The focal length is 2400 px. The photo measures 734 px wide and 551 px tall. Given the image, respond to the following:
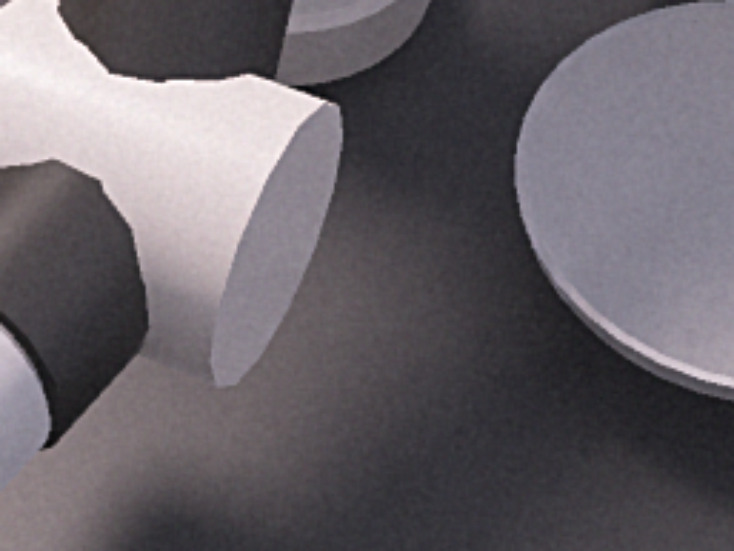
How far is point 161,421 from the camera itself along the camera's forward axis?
0.725 m

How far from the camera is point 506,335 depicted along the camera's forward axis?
749 millimetres

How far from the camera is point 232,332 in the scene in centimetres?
59.8

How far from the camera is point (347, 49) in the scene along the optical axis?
31.04 inches

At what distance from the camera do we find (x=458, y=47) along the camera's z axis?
815mm
